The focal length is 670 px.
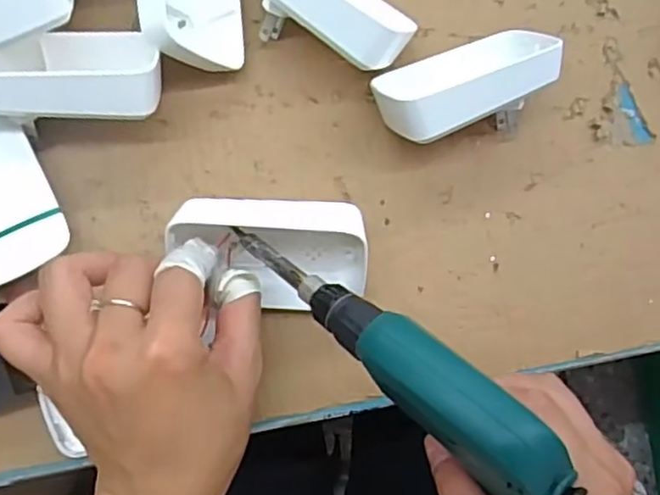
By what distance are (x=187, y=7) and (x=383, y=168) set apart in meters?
0.136

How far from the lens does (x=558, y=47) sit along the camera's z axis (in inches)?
13.42

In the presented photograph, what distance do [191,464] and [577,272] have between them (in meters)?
0.231

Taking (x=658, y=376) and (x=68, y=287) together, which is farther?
(x=658, y=376)

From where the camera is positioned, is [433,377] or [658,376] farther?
[658,376]

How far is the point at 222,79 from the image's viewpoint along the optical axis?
1.256 ft

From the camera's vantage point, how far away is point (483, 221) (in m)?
0.376

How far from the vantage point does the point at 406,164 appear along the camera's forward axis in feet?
1.251

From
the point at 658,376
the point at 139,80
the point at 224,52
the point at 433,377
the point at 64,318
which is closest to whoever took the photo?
the point at 433,377

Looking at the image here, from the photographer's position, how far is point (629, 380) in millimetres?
1076

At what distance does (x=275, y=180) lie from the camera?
372mm

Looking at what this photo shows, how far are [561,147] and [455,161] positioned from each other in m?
0.064

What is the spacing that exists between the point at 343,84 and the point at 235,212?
0.111 metres

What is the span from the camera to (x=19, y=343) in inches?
11.30

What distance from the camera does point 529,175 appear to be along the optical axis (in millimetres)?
383

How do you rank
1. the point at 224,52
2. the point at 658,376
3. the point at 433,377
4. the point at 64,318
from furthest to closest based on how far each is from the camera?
the point at 658,376 → the point at 224,52 → the point at 64,318 → the point at 433,377

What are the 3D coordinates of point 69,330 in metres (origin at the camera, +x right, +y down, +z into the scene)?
(-0.105, 0.035, 0.280)

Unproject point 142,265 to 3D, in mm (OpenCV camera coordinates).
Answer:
(-80, 8, 296)

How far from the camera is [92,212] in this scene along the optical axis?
0.368 m

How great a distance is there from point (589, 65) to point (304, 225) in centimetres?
20.7

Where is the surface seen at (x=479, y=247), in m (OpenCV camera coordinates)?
(0.085, 0.001, 0.374)

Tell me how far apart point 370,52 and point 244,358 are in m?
0.166

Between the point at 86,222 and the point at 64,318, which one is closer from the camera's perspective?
the point at 64,318
